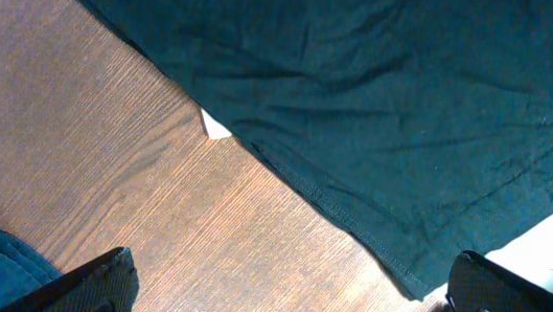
Tell me: point (464, 258) or point (166, 306), which is nearer the camera? -> point (464, 258)
Tell me the distance from the viewpoint to point (284, 197). Give it in inches. Round it. Just the number. -> 13
Please report the distance between the lens and point (341, 110). Give it in inches. Round it. Just the number. -> 12
Quick one: depth of point (132, 236) (inches)? Round it. Just the number. -> 13
Estimate depth: point (510, 145). Give it in inches. Round it. Just the number. -> 12
Depth estimate for point (35, 73), please. Give it in inches. Round it. Just the number. -> 12
